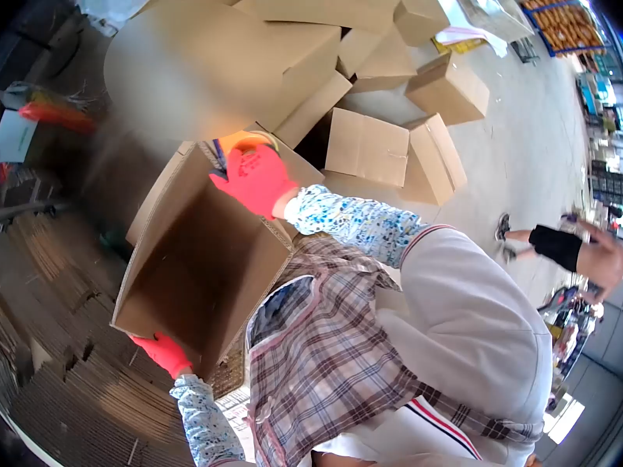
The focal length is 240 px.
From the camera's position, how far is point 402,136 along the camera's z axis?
0.97 meters

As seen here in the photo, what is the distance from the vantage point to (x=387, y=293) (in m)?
0.36

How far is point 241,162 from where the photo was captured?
332mm

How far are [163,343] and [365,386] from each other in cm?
42.9

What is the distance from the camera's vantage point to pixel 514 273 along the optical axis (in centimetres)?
175.1

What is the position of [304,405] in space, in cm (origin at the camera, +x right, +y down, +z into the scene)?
(-0.6, 17.0, 19.5)

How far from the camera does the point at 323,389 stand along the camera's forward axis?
0.20 meters

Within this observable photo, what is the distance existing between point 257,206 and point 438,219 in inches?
64.58

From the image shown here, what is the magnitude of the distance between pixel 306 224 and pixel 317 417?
0.25 metres

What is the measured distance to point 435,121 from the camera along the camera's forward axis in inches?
40.34

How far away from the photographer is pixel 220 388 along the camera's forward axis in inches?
38.25

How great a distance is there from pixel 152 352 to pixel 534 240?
249.1 cm

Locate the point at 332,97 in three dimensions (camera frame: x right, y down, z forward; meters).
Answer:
(0.090, -0.577, 0.902)

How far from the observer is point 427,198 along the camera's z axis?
149.5 centimetres

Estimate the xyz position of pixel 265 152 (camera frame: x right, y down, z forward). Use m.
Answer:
(-0.069, -0.123, 0.348)

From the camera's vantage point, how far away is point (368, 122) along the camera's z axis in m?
0.92

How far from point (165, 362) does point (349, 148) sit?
3.047 ft

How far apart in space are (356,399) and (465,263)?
0.17 m
